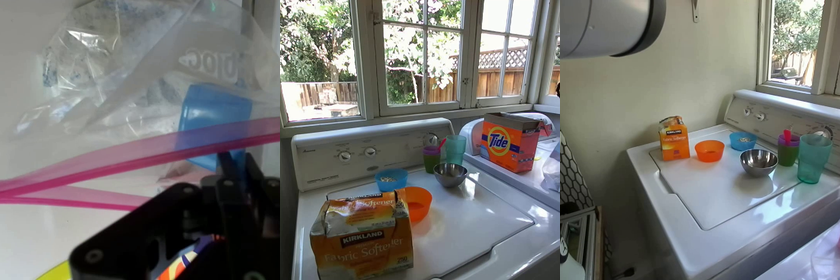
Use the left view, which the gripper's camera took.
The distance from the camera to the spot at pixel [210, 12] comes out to 317 millimeters.
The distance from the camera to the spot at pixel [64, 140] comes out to 286 millimeters.
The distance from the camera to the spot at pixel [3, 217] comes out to 282 millimeters.
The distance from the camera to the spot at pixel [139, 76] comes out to 281 millimeters.
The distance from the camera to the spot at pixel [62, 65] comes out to 260 millimeters.
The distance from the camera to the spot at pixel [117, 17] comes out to 271 millimeters.
